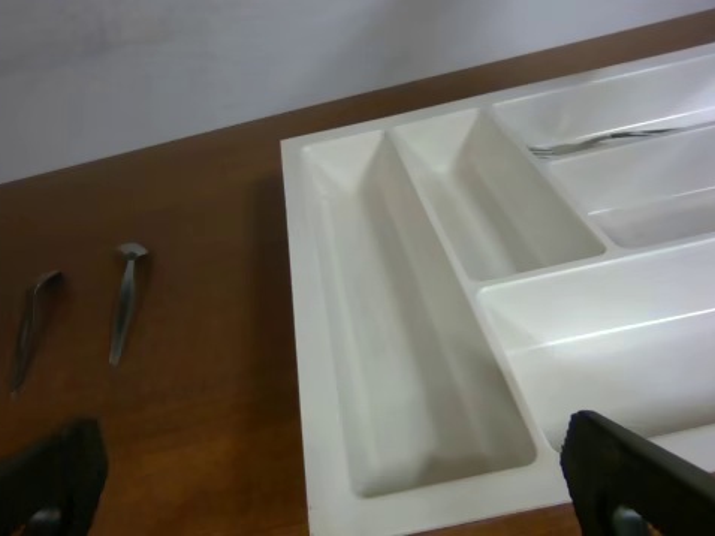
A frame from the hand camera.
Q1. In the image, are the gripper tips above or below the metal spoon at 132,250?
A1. Below

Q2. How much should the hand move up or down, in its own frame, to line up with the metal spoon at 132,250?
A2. Down: 10.2 centimeters

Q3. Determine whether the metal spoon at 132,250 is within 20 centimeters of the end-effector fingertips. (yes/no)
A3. No

